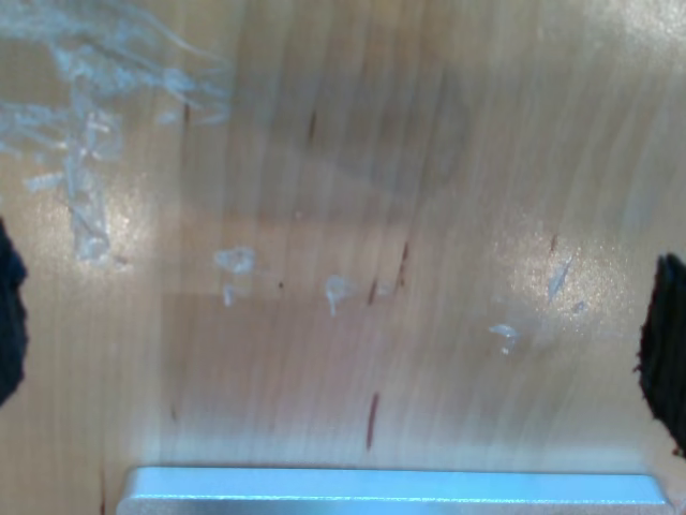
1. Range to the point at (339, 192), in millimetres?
It's 112 mm away.
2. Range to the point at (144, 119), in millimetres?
It's 103 mm away.
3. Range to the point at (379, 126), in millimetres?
It's 106 mm away.
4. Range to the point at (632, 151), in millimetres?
It's 113 mm away.
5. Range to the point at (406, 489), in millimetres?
It's 144 mm away.
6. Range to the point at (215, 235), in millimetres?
It's 114 mm away.
